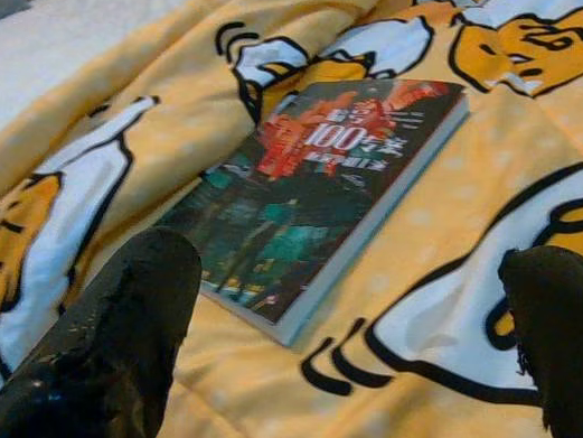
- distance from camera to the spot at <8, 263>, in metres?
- Depth: 0.298 m.
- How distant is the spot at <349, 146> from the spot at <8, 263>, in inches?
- Close to 9.1 in.
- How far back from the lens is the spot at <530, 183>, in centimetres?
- About 23.2 cm.
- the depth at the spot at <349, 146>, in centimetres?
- 29.7 cm or so.
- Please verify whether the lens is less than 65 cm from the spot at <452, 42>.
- yep
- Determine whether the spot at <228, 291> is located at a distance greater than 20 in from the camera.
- nope
